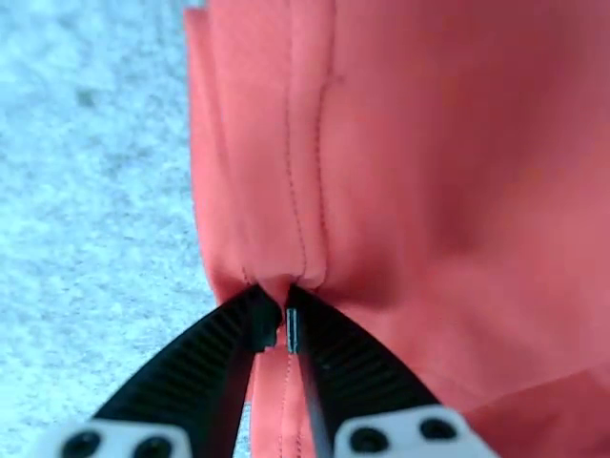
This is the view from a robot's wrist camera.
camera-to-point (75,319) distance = 12.9 cm.
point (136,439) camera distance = 7.3 cm.
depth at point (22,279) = 11.8 cm.
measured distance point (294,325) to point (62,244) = 6.4 cm.
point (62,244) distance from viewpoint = 11.1 cm.
